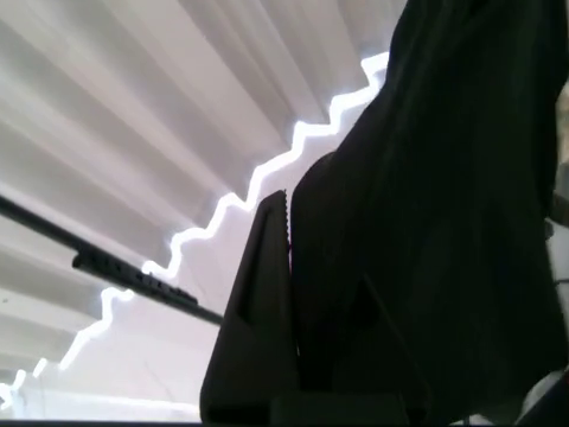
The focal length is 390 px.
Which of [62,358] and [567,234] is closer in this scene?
[567,234]

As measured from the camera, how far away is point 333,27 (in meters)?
1.232

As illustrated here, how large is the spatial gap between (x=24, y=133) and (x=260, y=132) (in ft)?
2.354

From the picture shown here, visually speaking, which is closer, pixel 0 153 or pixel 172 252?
pixel 0 153

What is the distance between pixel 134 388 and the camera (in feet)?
4.088

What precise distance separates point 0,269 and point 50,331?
378mm

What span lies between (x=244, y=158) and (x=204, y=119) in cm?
24.2

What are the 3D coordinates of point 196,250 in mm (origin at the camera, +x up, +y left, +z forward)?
(-136, 325, 1398)

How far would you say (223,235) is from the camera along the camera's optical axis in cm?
138.3

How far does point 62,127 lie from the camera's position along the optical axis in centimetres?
97.5

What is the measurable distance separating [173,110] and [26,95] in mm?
382

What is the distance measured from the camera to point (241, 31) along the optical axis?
3.541 feet

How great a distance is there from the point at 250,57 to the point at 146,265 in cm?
82.5

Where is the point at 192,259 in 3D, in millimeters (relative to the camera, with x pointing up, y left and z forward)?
(-166, 336, 1388)

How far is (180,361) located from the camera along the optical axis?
123.2cm

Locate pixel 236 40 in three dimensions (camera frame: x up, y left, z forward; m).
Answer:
(0.492, 0.138, 1.091)

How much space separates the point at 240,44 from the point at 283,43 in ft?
0.468

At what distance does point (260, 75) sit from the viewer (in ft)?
3.988

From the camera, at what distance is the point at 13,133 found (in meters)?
0.911

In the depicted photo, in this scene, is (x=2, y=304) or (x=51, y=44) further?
(x=2, y=304)

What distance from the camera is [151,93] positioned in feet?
3.459
